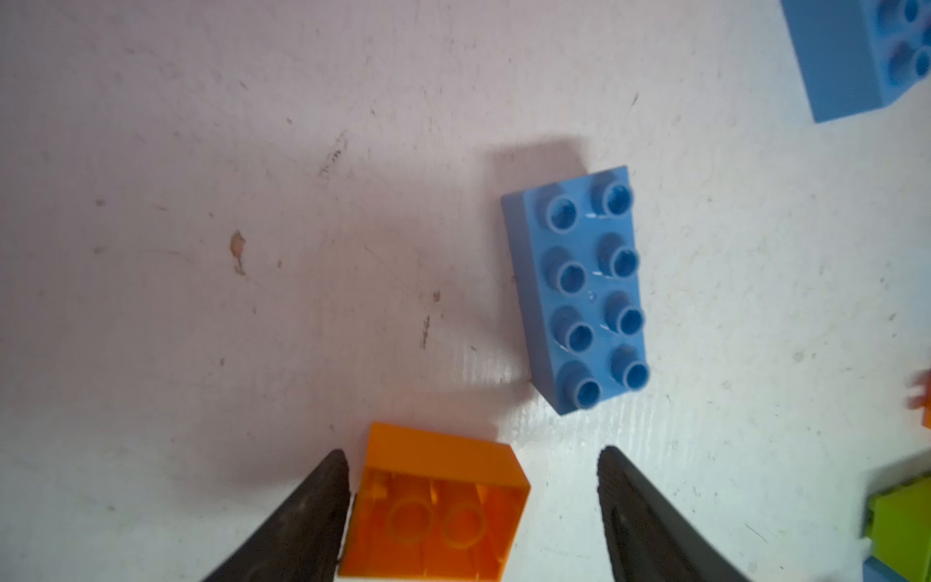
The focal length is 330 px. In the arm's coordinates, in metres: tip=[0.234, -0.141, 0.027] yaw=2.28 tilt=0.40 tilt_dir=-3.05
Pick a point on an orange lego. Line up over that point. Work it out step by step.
Orange lego: at (444, 490)
Where the gripper would land: (467, 469)
Error right in the image ≈ -0.008 m
Error up in the image ≈ -0.003 m
Image right, in the arm's axes = (cos(yaw), sin(yaw)) = (cos(2.28), sin(2.28)) = (-0.651, 0.759)
Image up, in the arm's axes = (-sin(yaw), cos(yaw)) = (-0.759, -0.651)
Move = error right × image right + error up × image up = -0.008 × (-0.651, 0.759) + (-0.003) × (-0.759, -0.651) = (0.007, -0.004) m
Goal = tip + move = (0.234, -0.141) + (0.007, -0.004) = (0.241, -0.145) m
Length of the move = √(0.007² + (-0.004)²) = 0.008 m
Lined up already (within 0.02 m)? 0.008 < 0.02, so yes
